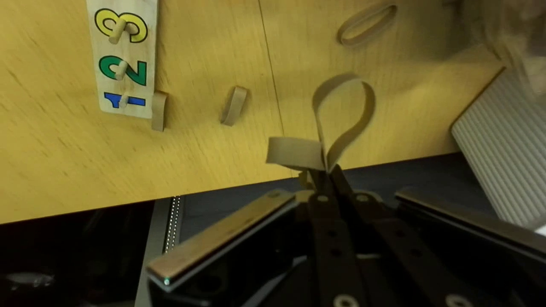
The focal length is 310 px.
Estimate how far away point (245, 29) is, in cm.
28.2
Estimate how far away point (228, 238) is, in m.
0.100
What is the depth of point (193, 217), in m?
0.505
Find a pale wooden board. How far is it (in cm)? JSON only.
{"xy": [135, 51], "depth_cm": 28.3}
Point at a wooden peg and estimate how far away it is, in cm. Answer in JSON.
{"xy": [118, 30], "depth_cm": 26.0}
